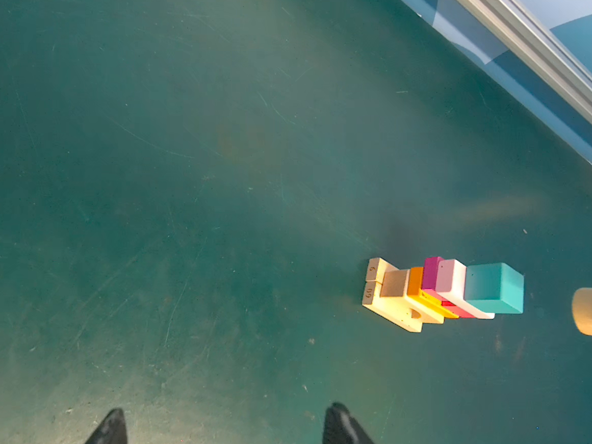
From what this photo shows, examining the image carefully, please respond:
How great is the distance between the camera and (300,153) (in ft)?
1.195

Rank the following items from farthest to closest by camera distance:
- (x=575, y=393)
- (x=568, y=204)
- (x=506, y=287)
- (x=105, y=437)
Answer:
(x=568, y=204), (x=575, y=393), (x=506, y=287), (x=105, y=437)

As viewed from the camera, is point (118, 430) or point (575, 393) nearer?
point (118, 430)

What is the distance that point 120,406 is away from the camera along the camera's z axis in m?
0.226

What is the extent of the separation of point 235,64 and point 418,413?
0.391m

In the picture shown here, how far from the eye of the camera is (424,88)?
0.511 meters

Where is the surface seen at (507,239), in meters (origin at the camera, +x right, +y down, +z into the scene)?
(0.290, 0.024, 0.563)

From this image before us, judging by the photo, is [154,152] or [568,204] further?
[568,204]

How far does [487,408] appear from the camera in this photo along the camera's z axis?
0.472m

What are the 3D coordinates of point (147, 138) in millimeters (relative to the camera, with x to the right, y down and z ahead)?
(-126, -65, 268)

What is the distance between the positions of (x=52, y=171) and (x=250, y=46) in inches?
8.86

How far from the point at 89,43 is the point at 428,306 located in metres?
0.371

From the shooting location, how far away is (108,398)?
0.222 m

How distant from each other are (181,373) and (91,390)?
0.217 ft

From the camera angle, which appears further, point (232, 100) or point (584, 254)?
point (584, 254)

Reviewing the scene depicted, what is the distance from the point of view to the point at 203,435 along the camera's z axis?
25.9 cm

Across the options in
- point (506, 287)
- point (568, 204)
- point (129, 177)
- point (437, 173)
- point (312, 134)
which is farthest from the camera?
point (568, 204)

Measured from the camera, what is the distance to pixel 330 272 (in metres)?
0.361

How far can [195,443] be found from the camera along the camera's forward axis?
0.254 metres

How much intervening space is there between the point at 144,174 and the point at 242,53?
0.161 metres

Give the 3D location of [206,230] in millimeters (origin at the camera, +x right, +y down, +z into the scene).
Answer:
(-79, 8, 288)

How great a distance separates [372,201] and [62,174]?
1.041ft

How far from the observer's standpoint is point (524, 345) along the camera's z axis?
542 mm
